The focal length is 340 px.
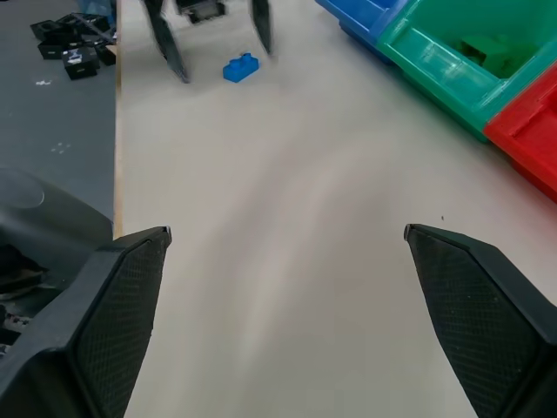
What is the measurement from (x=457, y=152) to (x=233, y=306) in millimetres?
171

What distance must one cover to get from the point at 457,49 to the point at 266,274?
236mm

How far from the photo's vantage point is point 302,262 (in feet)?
0.551

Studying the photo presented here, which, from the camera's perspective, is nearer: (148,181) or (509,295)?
(509,295)

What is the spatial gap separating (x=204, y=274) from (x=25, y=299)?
32.6 cm

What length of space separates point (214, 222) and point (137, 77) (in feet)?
0.584

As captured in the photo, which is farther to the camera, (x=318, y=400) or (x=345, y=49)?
(x=345, y=49)

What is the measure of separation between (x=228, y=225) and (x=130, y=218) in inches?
2.12

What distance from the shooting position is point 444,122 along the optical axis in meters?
0.243

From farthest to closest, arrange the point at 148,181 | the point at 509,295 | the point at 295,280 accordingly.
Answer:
the point at 148,181, the point at 295,280, the point at 509,295

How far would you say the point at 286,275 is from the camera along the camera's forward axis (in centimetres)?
16.3

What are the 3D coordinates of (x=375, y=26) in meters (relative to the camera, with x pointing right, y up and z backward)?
(0.081, 0.143, -0.270)

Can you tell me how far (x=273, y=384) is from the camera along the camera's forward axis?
130mm

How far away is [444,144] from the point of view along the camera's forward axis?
0.740 feet

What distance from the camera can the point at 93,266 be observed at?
69 mm

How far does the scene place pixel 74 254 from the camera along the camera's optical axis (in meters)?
0.390

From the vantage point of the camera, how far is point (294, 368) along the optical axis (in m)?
0.134

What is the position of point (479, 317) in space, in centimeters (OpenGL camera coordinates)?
(4.2, -2.2, -6.9)

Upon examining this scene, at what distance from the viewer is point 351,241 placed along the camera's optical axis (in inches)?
6.91

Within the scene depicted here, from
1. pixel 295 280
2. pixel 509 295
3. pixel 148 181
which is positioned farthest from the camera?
pixel 148 181

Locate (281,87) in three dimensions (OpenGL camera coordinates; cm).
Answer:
(0.7, 9.7, -27.8)

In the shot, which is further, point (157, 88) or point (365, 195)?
point (157, 88)

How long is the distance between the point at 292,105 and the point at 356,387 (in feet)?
0.643
